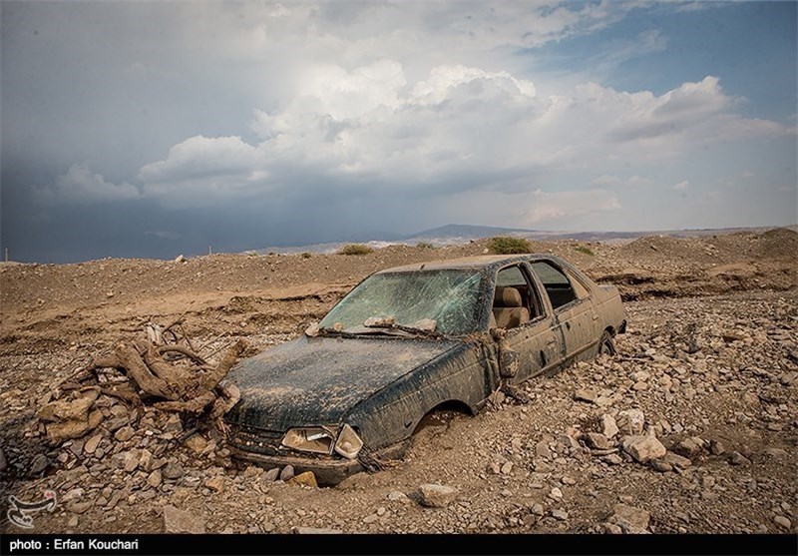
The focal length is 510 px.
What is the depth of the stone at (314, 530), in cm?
270.5
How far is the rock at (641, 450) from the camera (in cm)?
347.3
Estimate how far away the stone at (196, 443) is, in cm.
369.5
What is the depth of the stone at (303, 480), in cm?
308.2
